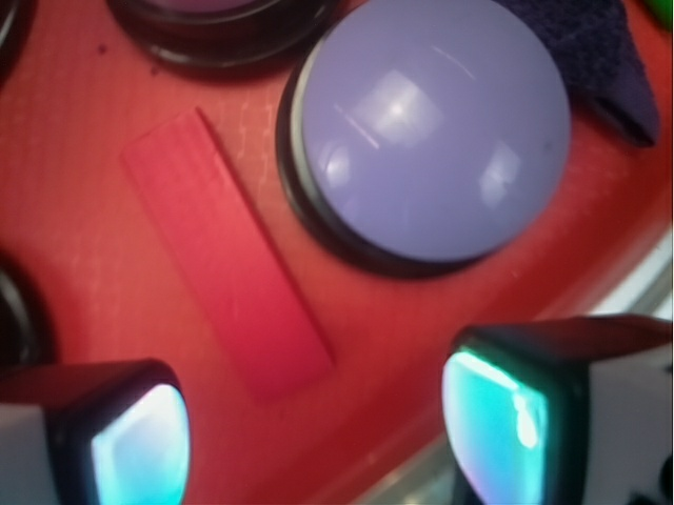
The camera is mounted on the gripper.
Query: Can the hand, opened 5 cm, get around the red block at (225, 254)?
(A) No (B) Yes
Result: (B)
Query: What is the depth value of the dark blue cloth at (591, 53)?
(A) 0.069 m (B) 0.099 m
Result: (B)
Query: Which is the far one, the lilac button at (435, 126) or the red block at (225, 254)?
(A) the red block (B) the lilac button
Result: (A)
